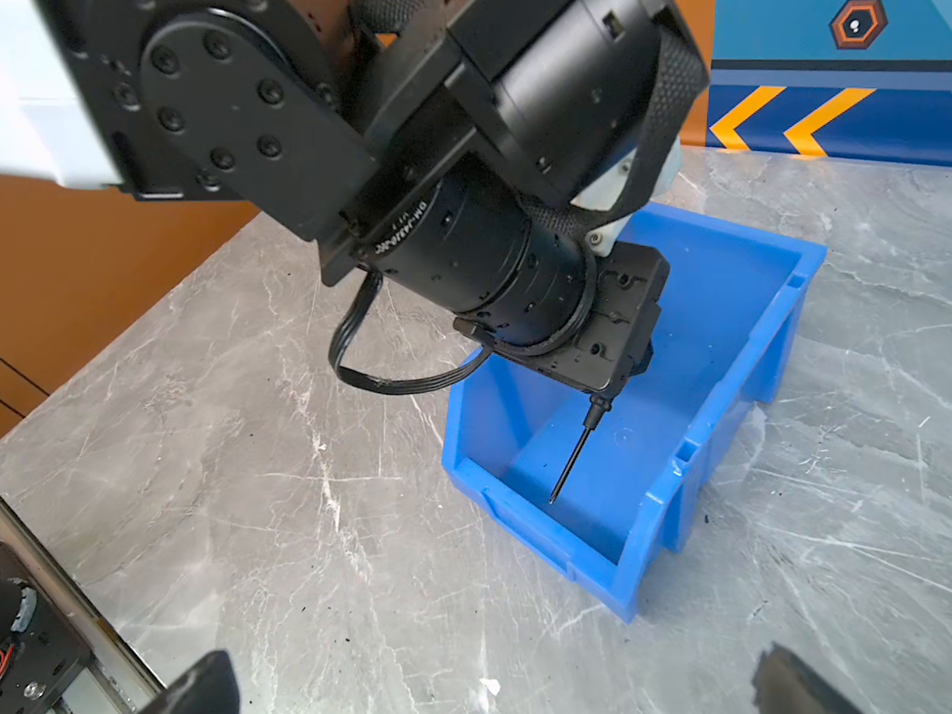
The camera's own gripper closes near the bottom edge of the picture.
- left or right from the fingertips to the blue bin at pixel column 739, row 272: right
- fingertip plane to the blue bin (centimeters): 30
